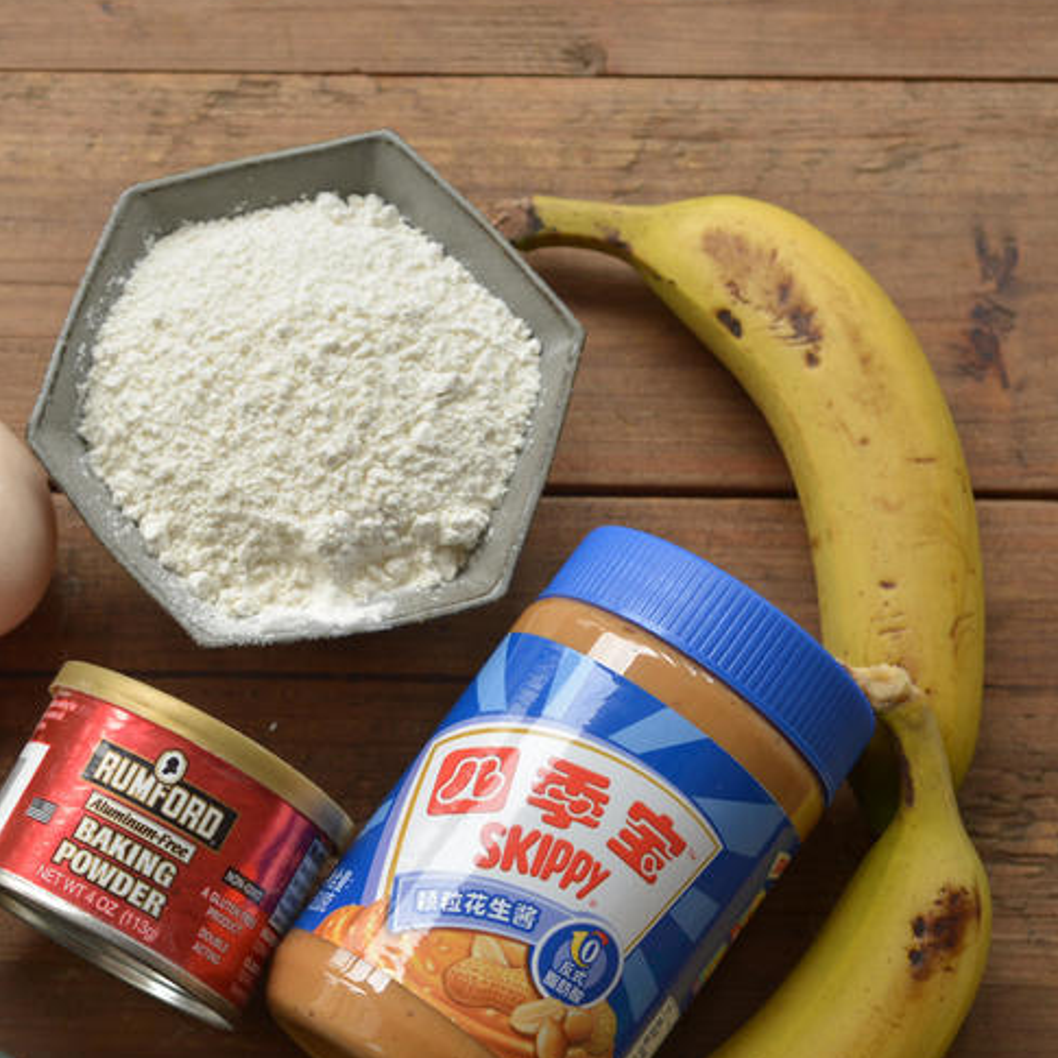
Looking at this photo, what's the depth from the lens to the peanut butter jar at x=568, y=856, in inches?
Looking through the camera, the peanut butter jar at x=568, y=856 is about 16.4 inches away.

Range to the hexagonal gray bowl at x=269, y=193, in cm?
Looking through the camera, the hexagonal gray bowl at x=269, y=193 is about 47.9 centimetres away.

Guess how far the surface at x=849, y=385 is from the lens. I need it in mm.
The distance from the camera to the surface at x=849, y=385 is 472 millimetres.

